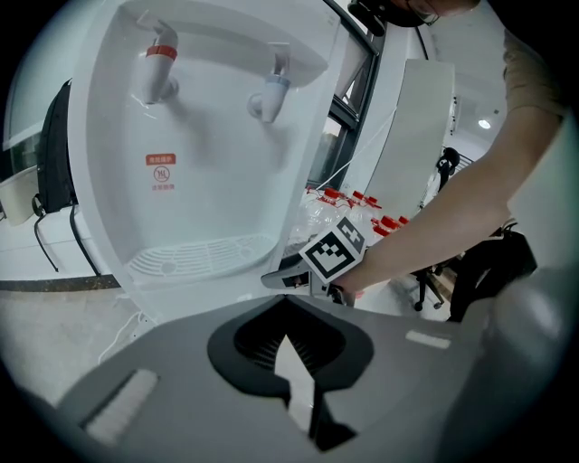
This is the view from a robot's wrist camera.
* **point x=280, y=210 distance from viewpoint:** 9.3 in
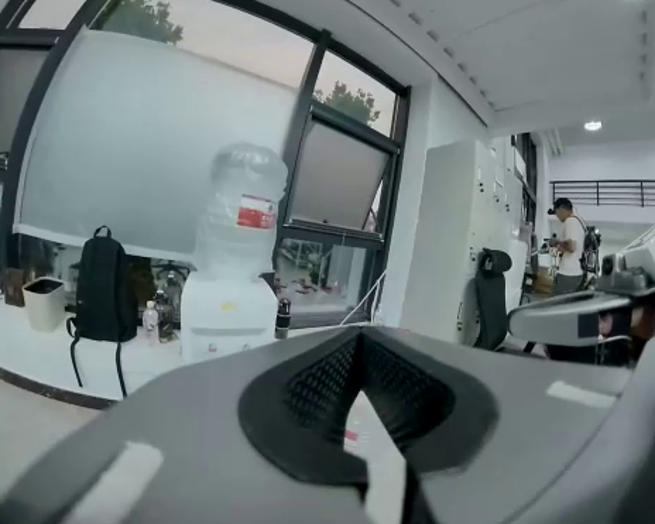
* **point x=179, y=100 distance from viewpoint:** 36.0 in
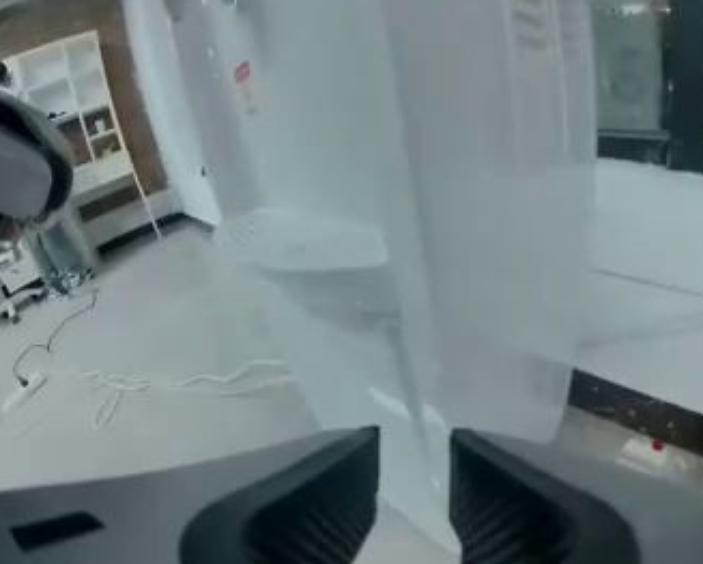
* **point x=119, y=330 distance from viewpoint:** 49.3 in
